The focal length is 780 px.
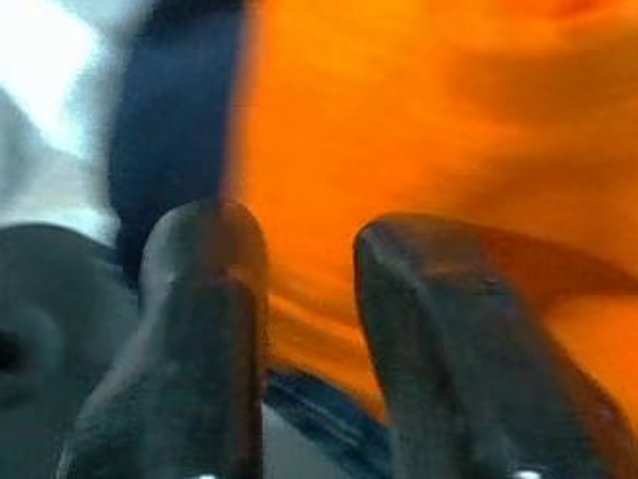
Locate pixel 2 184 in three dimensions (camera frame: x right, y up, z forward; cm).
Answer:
(-35.2, 6.1, 85.0)

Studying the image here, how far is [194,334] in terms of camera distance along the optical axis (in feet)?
0.224

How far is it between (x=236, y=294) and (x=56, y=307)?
77.3cm

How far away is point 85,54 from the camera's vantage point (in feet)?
2.894

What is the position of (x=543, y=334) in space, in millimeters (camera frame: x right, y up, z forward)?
(20, -8, 72)

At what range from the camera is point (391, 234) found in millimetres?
89

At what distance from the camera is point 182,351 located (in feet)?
0.217

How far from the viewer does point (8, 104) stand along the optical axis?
872 millimetres

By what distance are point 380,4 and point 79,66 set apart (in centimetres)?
83.3

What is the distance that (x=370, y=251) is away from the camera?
0.091 m

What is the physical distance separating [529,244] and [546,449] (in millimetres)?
46

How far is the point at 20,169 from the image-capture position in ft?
2.802

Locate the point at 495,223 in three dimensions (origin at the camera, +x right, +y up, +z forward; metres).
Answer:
(0.023, 0.002, 0.104)

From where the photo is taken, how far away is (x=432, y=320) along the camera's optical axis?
0.235 feet

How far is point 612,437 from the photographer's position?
63mm
